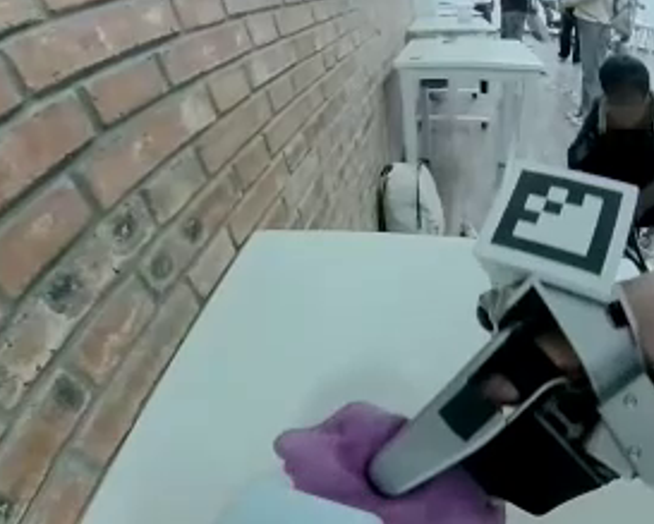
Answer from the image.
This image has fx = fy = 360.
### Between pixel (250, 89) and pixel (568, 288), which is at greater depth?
pixel (250, 89)

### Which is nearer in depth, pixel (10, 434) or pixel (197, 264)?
pixel (10, 434)

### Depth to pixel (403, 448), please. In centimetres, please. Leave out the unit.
16.1

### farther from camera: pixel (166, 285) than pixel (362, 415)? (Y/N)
Y

